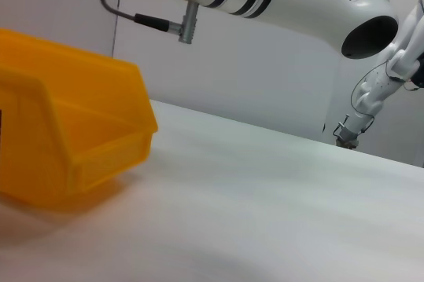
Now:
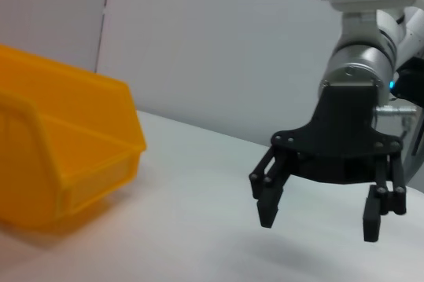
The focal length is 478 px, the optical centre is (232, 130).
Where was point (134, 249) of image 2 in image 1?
[146, 226]
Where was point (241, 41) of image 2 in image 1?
[253, 27]
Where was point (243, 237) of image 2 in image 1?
[256, 216]
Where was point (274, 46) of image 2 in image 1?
[287, 31]
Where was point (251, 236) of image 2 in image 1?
[264, 216]
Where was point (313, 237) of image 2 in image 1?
[327, 217]
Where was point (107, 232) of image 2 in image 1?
[120, 211]
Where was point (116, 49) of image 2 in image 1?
[131, 39]
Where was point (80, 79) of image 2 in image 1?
[91, 63]
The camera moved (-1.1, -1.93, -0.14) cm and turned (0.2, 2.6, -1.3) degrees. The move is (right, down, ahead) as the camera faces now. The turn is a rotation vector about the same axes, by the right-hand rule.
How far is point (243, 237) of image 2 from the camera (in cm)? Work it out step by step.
Same point in image 1: (256, 216)
Lens distortion: small
Without the rotation = (256, 216) rotated by (-0.2, -2.6, 1.3) degrees = (232, 218)
Parallax in y = 218 - 237 = -19 px
Pixels from centre = 218 - 130 = 88 px
Depth = (focal length · move down - pixels from centre · move ahead) / parallax = (478 · (-1.93) - 88 · (-0.14)) / (-19) = (-922.54 - (-12.32)) / (-19) = -910.22 / (-19) = 47.9 cm
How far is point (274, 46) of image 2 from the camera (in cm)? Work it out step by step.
Same point in image 1: (287, 31)
Lens distortion: small
Without the rotation = (287, 31) rotated by (-0.2, -2.6, 1.3) degrees = (267, 34)
Parallax in y = 34 - 46 = -12 px
Pixels from centre = 34 - 130 = -96 px
Depth = (focal length · move down - pixels from centre · move ahead) / parallax = (478 · (-1.93) - (-96) · (-0.14)) / (-12) = (-922.54 - 13.44) / (-12) = -935.98 / (-12) = 78.0 cm
